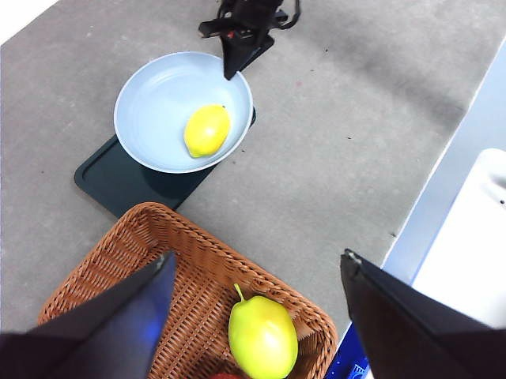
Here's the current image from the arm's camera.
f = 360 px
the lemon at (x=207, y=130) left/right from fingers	7 cm to the left
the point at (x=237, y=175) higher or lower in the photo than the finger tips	higher
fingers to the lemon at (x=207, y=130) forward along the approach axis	40 cm
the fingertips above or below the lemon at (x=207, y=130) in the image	below
